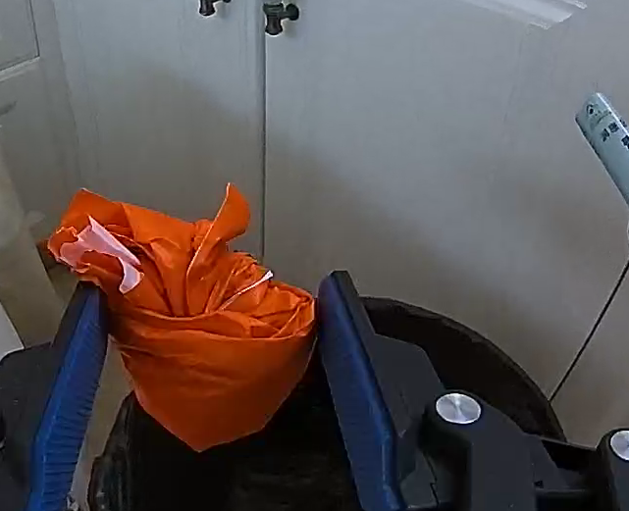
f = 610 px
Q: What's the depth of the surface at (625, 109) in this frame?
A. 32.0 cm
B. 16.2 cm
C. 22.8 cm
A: A. 32.0 cm
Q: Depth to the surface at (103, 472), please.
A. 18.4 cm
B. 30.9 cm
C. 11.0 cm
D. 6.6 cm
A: B. 30.9 cm
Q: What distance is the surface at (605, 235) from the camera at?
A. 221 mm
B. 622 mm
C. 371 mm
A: C. 371 mm
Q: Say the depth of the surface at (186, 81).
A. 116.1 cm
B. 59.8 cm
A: B. 59.8 cm
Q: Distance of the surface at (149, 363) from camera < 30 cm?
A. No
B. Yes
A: B. Yes
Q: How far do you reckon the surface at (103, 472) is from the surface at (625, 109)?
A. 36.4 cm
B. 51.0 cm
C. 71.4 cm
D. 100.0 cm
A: A. 36.4 cm
